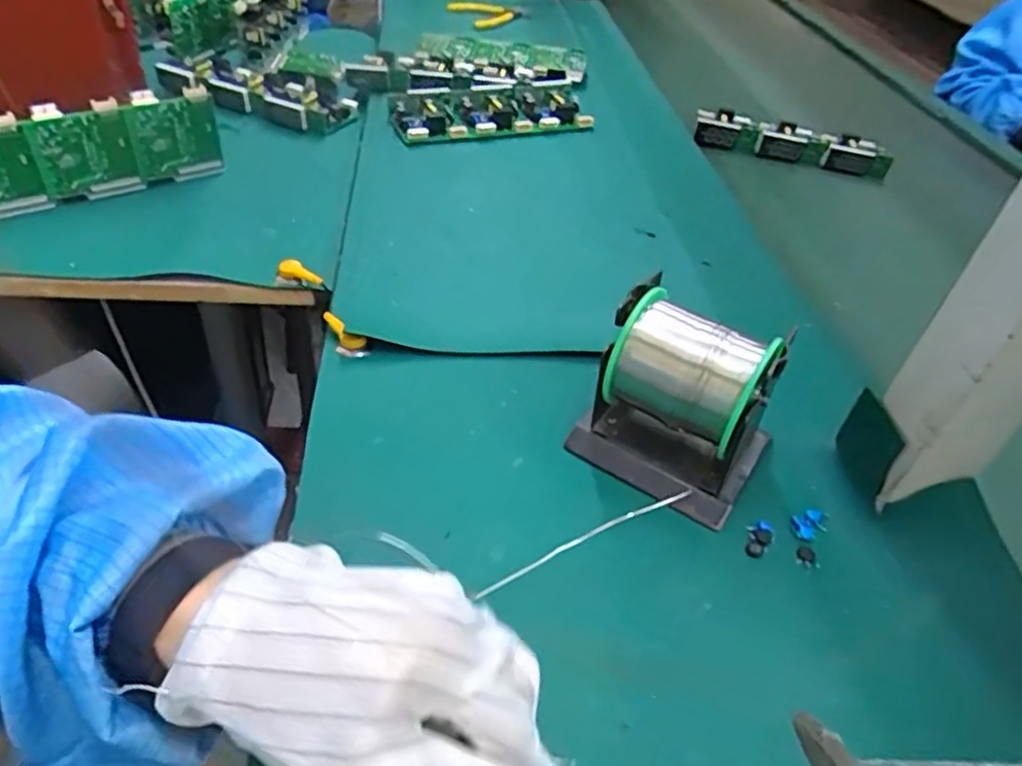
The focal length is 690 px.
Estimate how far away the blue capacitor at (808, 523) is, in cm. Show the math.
Opposite edges: (790, 519), (827, 519)
Actual span ≈ 1.9 cm
Span in pixels = 827 − 790 = 37 px
Distance = focal length × actual span / span in pixels = 690 × 1.9 / 37 = 35.4 cm
